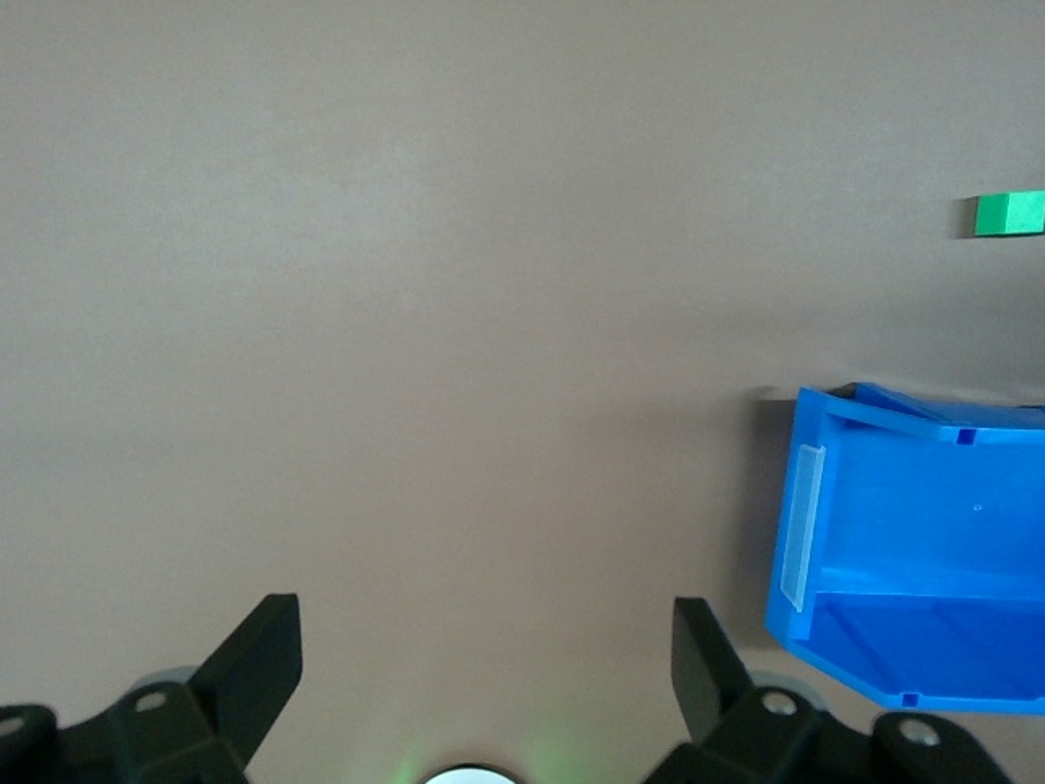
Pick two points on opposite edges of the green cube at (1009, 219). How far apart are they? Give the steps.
Actual size: about 3.4 cm
Endpoints: (1009, 193), (1009, 236)
Size in pixels = 236 - 193 = 43 px
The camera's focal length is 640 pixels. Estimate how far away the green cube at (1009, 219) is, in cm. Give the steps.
Depth = focal length * actual size / size in pixels = 640 * 3.4 / 43 = 50.6 cm
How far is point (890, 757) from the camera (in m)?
0.093
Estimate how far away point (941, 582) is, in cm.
63.2
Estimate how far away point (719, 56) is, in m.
0.533
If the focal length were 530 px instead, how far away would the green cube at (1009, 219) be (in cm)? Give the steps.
Depth = focal length * actual size / size in pixels = 530 * 3.4 / 43 = 41.9 cm
